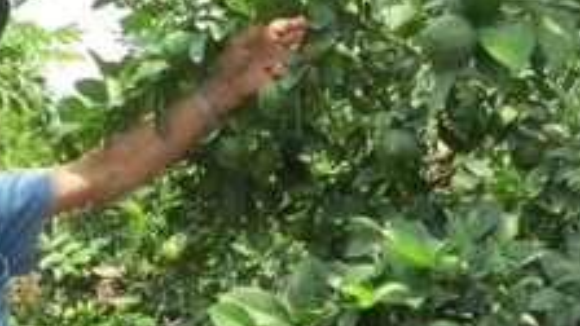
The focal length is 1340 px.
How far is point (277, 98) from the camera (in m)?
2.16
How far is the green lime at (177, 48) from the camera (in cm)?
229.4
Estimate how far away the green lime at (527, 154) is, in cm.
220.7
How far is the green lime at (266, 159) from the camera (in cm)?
235.5
